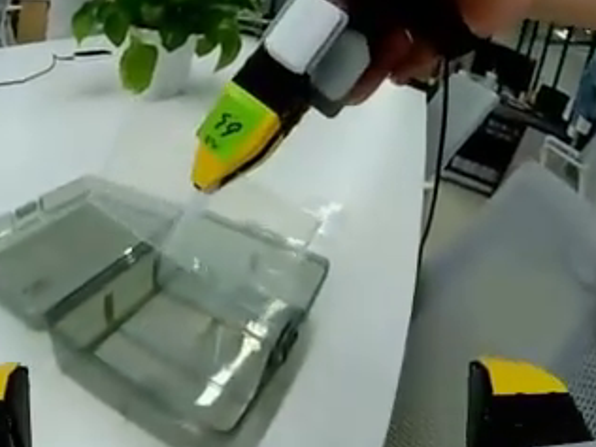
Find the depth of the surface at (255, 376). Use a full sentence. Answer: The camera depth at the surface at (255, 376) is 24.1 centimeters.
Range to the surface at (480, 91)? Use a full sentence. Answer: As far as I can tell, the surface at (480, 91) is 114.1 centimeters from the camera.
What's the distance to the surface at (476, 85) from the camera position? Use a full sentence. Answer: From the lens, the surface at (476, 85) is about 119.1 centimeters away.
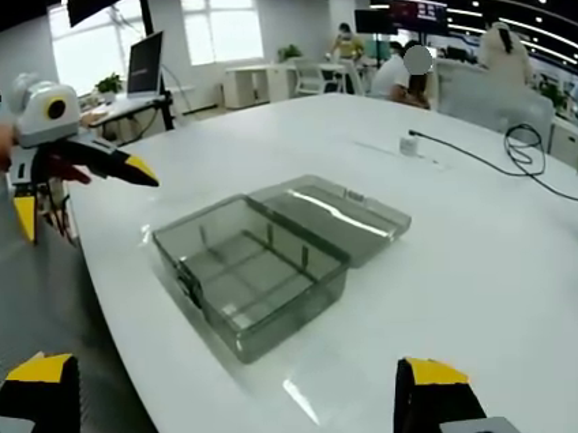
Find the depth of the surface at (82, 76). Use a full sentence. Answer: The camera depth at the surface at (82, 76) is 338.3 centimeters.
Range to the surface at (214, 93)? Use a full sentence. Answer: As far as I can tell, the surface at (214, 93) is 501.4 centimeters from the camera.
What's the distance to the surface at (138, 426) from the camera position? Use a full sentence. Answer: From the lens, the surface at (138, 426) is about 14.7 centimeters away.
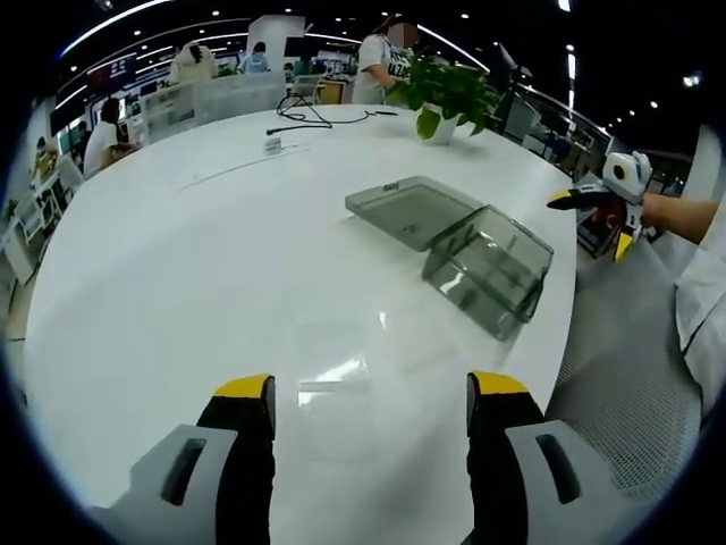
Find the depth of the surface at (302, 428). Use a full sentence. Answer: The camera depth at the surface at (302, 428) is 13.2 centimeters.
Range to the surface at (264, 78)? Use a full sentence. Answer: As far as I can tell, the surface at (264, 78) is 74.9 centimeters from the camera.
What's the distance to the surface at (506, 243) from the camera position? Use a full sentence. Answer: From the lens, the surface at (506, 243) is about 29.9 centimeters away.
